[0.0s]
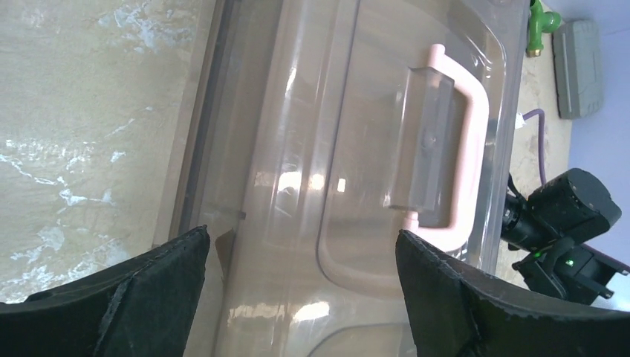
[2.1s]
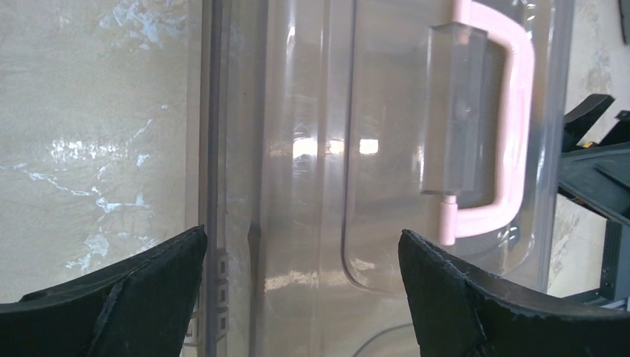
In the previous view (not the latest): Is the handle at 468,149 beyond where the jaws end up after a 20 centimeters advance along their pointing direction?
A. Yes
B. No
B
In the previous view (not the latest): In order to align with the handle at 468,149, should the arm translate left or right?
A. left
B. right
B
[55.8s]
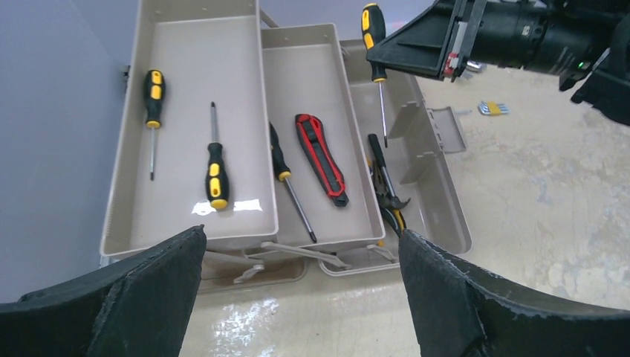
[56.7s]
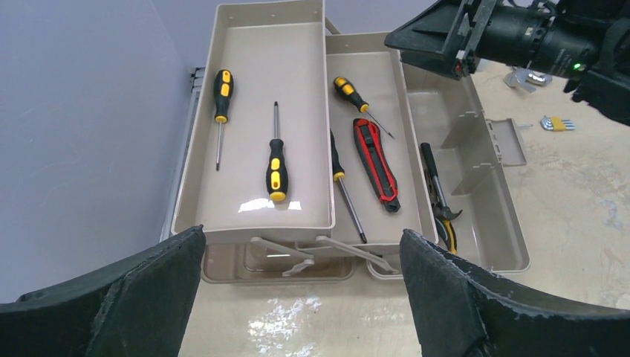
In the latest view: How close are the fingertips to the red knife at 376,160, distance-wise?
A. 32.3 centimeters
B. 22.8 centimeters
A
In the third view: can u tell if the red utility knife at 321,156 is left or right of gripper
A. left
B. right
B
